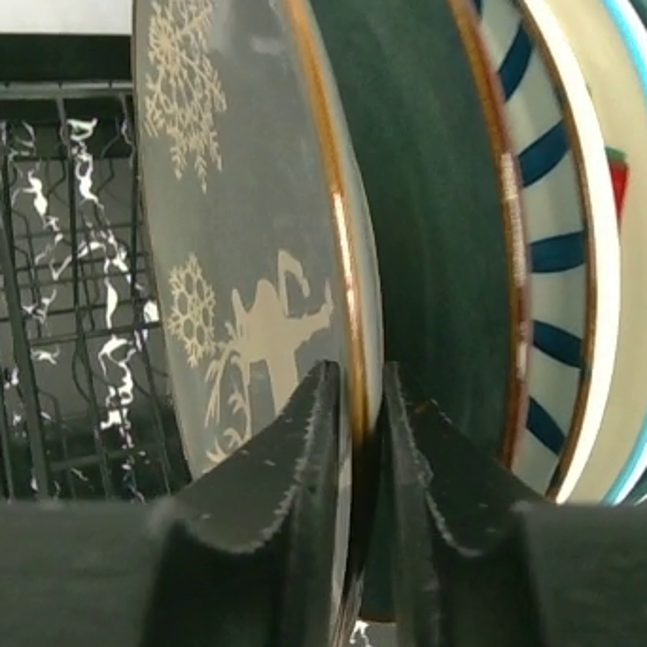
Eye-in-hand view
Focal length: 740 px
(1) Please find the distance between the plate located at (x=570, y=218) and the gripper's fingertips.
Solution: Approx. 54 millimetres
